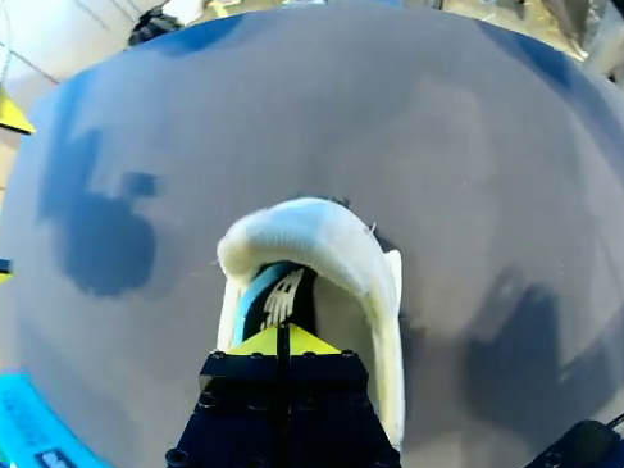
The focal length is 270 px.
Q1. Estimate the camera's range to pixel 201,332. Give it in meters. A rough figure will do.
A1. 0.19m.

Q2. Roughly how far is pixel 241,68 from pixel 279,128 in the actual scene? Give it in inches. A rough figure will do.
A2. They're about 4in apart.

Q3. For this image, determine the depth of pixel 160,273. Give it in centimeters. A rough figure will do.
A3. The depth is 21cm.

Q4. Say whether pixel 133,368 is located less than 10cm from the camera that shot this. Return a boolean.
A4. False

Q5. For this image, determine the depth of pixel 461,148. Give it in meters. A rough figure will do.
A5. Depth: 0.18m.

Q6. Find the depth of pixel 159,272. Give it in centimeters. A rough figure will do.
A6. I'd estimate 21cm.

